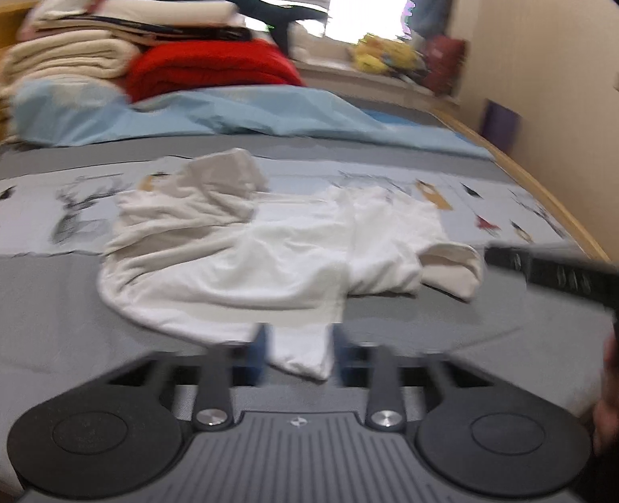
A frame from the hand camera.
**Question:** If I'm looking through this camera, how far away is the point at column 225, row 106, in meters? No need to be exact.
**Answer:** Roughly 0.72 m

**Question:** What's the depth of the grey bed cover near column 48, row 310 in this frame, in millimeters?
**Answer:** Roughly 282 mm

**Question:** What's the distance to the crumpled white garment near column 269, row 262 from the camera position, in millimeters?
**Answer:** Roughly 384 mm

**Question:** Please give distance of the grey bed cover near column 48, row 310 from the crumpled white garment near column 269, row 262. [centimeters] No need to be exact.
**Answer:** Roughly 32 cm

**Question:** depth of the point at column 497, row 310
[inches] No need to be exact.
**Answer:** Roughly 16 in

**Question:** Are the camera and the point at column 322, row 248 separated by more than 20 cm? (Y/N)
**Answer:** Y

